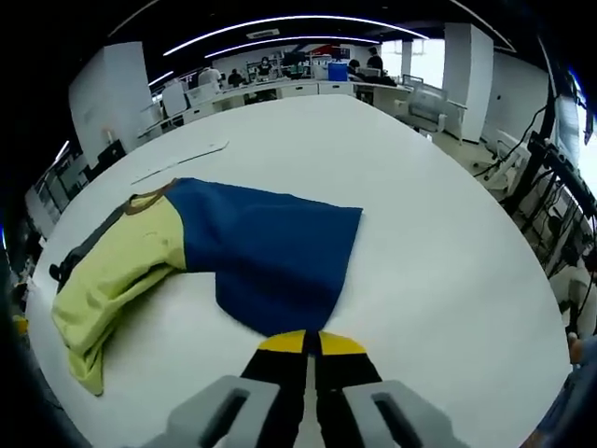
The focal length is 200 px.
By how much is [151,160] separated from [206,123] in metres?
0.259

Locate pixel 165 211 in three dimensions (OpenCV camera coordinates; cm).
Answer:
(-20.0, -4.1, 22.2)

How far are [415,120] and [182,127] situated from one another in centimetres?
217.8

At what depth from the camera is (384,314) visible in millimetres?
125

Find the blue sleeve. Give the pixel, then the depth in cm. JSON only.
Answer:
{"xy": [275, 252], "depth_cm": 15.0}

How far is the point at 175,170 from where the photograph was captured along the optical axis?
323 millimetres

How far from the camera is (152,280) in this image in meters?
0.136

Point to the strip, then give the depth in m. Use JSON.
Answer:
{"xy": [182, 161], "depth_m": 0.349}

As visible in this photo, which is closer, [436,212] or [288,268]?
[288,268]

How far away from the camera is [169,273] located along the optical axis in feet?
0.516

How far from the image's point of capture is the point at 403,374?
0.095 metres

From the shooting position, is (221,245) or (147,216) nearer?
(221,245)

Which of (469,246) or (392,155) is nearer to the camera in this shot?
(469,246)

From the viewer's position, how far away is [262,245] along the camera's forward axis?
0.155 metres

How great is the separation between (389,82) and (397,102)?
312 millimetres

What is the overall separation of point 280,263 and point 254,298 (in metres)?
0.032

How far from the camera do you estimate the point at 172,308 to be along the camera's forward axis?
13.6 centimetres

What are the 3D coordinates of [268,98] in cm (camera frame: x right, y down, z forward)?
(-87.6, -312.5, 345.5)

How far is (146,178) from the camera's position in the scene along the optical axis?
1.100 ft
